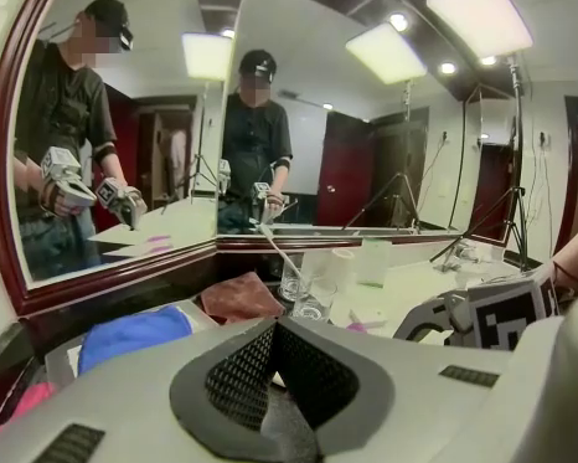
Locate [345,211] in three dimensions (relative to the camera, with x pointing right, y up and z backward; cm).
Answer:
(67.2, 23.3, -217.7)

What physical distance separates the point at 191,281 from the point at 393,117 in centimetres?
248.8

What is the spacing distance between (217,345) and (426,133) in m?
2.127

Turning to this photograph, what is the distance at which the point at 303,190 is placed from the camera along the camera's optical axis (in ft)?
9.420

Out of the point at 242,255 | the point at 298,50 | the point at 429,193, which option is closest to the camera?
the point at 242,255

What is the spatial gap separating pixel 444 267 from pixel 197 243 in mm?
1008

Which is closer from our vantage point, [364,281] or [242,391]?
[242,391]

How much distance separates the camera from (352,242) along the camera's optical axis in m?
0.568

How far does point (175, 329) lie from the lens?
217mm

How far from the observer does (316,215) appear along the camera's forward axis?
2.060 metres

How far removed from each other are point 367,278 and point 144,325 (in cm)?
56.3

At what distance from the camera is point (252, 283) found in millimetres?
417

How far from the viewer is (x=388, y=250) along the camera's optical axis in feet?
1.797

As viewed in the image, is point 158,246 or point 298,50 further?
point 298,50

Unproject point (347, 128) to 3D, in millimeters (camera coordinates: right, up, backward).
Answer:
(685, 1160, -1915)

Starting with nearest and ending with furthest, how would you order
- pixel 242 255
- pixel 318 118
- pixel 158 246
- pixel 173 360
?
pixel 173 360 → pixel 158 246 → pixel 242 255 → pixel 318 118

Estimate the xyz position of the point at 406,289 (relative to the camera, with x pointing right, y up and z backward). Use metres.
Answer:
(0.381, -0.190, -0.548)

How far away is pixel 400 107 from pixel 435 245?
5.889 ft

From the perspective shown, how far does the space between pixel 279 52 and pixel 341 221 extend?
184.5 centimetres

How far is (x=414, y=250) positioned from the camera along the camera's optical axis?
733 millimetres

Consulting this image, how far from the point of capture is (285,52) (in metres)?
1.199

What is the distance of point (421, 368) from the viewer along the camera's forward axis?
0.051 meters
